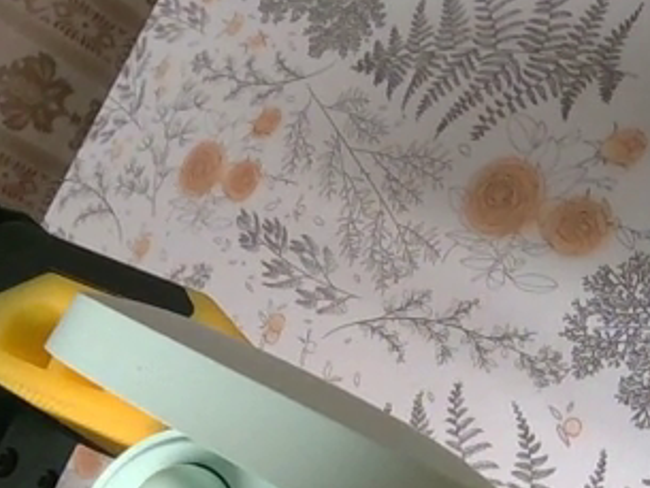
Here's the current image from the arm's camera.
Between the lid at (273,423) and point (165,224), what's closest to the camera?
Answer:
The lid at (273,423).
Between point (199,103) and point (621,167), what's closest to the camera?
Answer:
Point (621,167).
Between point (116,414) and point (546,212), what's closest to the camera?
Answer:
Point (116,414).
What's the distance from my viewpoint to point (197,376)? Measure in cm.
Answer:
7.9 centimetres.
Guess how far point (126,314) is from the lens. Measure in cm.
Answer:
8.9 centimetres.
How far is the lid at (273,423) to point (116,414)? Measure in cm.
Answer:
6.0 centimetres.
